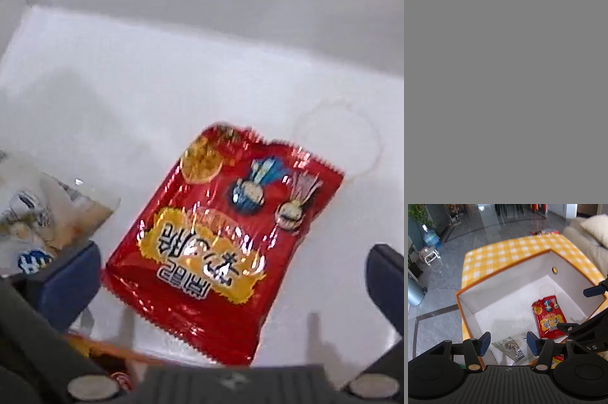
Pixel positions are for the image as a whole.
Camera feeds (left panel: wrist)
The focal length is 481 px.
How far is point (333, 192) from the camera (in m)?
0.26
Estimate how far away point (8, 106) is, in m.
0.29
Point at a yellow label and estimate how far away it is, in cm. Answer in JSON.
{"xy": [224, 245], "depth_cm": 23.1}
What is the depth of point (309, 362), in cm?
23.1
